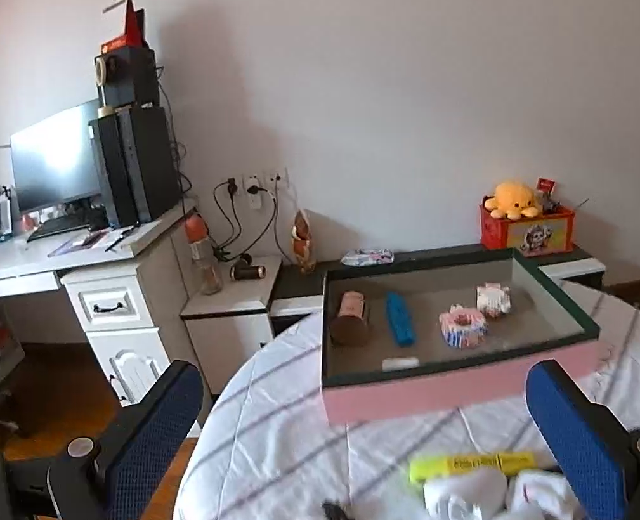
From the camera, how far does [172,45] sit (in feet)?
4.014

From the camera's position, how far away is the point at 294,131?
1330mm

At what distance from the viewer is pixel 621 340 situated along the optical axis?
34.5 cm

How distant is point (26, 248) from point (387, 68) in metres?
1.500

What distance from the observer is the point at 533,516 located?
174mm

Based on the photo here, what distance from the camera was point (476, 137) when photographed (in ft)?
4.289

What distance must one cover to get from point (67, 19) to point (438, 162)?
1.680 metres

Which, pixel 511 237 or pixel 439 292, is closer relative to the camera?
pixel 439 292

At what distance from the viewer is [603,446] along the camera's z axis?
59 millimetres

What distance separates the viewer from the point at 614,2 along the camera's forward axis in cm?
103.6

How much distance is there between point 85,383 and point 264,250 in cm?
109.2

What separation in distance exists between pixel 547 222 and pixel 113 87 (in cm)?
152.4

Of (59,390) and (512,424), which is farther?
(59,390)

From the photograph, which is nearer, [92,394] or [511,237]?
[511,237]

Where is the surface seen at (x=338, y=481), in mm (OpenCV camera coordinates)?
(11, 177, 277)

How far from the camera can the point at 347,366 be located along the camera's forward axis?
41.0cm

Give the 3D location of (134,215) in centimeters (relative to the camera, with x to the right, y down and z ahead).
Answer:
(-58.6, -13.5, 112.6)

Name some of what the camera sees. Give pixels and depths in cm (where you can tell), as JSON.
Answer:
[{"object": "pink box", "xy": [422, 398], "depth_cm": 32.6}, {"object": "small white block", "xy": [401, 363]}, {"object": "brown cylinder", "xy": [350, 319], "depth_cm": 43.5}, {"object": "yellow marker", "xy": [472, 465]}]
